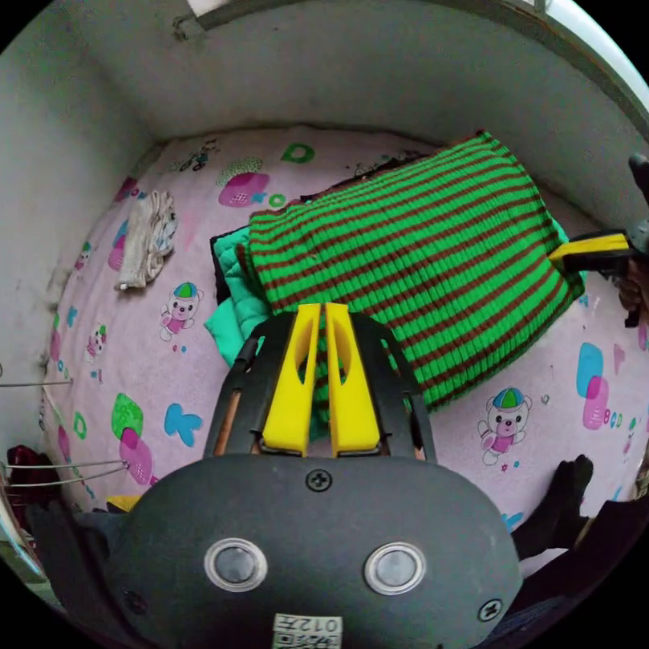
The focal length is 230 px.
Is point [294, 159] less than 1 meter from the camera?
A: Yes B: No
A

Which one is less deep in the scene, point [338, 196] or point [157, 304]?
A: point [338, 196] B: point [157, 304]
A

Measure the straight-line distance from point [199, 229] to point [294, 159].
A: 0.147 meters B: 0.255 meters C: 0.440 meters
B

